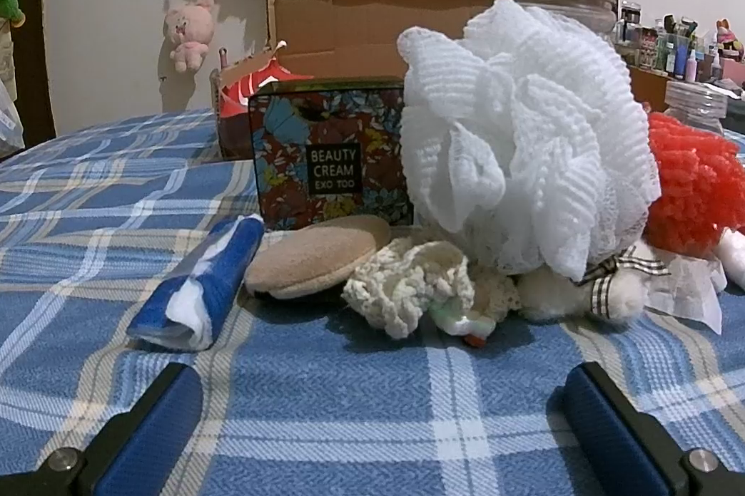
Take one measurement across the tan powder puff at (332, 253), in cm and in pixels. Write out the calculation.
Real size ≈ 5.1 cm
Edges: (245, 276), (391, 239)
Size in the image = √((391 − 245)² + (276 − 239)²) = 151 px
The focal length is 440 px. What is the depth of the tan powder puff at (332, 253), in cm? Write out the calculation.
Depth = focal length × real size / size in the image = 440 × 5.1 / 151 = 14.9 cm
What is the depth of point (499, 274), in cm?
12.8
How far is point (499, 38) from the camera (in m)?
0.12
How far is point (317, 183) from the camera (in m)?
0.18
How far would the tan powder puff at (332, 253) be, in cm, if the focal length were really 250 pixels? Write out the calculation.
Depth = focal length × real size / size in the image = 250 × 5.1 / 151 = 8.4 cm
